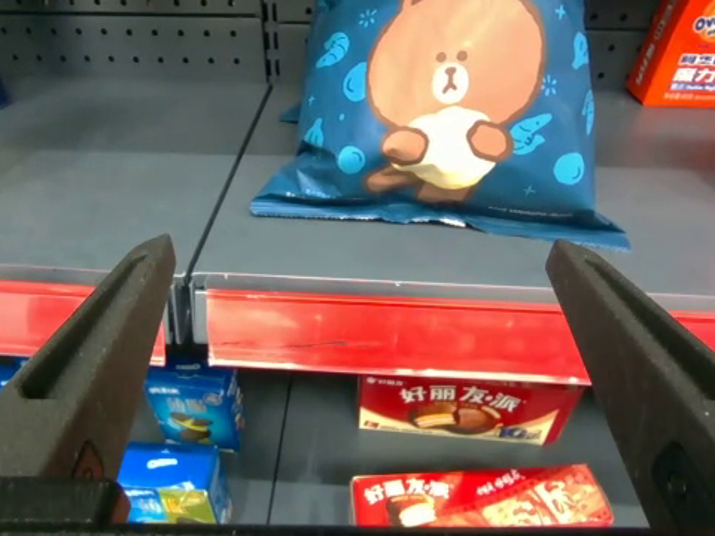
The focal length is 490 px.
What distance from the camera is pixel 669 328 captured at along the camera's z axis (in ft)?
0.310

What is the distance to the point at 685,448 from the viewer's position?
78 mm

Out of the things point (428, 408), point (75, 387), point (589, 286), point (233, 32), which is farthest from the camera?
point (428, 408)

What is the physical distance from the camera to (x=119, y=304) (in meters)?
0.095

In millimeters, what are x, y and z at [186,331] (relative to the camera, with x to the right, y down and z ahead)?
(-92, 34, 258)

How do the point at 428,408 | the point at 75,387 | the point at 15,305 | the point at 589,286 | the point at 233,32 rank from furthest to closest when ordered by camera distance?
the point at 428,408
the point at 233,32
the point at 15,305
the point at 589,286
the point at 75,387

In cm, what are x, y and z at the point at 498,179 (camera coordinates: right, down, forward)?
(7.7, -4.9, 27.2)

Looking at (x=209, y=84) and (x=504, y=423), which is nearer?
(x=209, y=84)

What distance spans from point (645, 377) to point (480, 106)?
19.2cm

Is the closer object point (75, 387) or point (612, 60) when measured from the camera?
point (75, 387)

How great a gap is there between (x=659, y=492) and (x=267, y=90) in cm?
44.4

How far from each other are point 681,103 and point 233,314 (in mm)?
434

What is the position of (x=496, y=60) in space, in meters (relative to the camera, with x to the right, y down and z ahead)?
(0.069, -0.103, 0.246)

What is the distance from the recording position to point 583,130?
274mm

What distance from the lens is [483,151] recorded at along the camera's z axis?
10.25 inches

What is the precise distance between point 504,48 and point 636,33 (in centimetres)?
28.9

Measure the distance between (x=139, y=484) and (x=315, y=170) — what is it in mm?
327

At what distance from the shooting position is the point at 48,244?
0.868 feet

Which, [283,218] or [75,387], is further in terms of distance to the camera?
[283,218]

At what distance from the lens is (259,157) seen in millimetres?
352

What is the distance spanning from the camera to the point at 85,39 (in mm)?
443

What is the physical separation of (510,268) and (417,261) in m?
0.050

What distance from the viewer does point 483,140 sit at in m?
0.258
